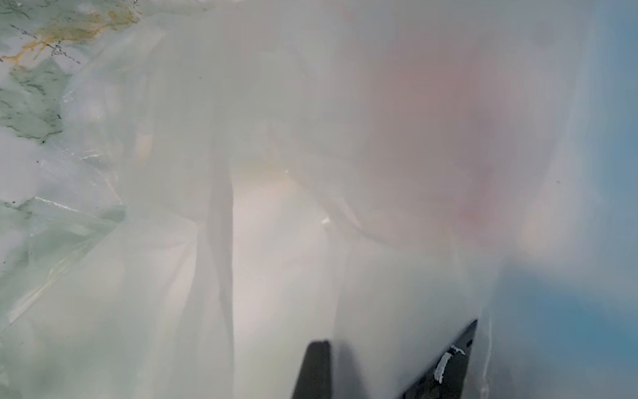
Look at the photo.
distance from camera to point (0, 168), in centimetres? Maybe 22 centimetres.
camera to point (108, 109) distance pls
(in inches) Around 10 inches.
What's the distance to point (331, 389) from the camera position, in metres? I'd estimate 0.08 metres.
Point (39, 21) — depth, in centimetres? The camera is 22 centimetres from point (39, 21).
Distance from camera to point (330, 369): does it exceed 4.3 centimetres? yes
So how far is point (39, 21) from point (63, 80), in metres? I get 0.03 metres.
